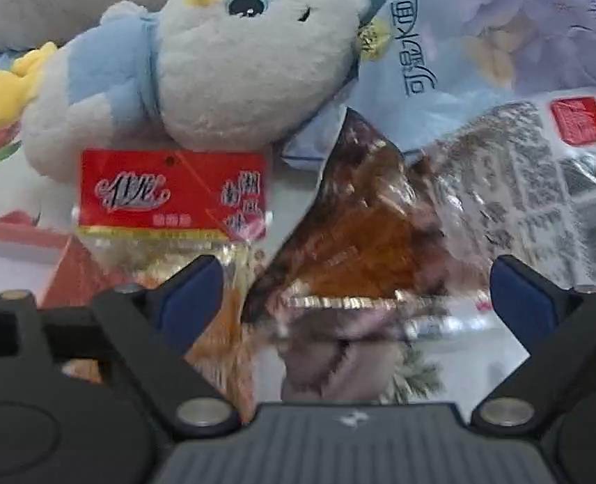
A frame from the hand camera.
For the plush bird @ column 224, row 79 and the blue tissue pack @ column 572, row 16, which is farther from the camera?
The plush bird
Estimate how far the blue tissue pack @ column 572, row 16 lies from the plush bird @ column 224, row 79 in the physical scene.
0.176 metres
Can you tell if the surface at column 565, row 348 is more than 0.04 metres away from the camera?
Yep
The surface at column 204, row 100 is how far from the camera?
0.258 metres
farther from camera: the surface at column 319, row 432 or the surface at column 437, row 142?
The surface at column 437, row 142
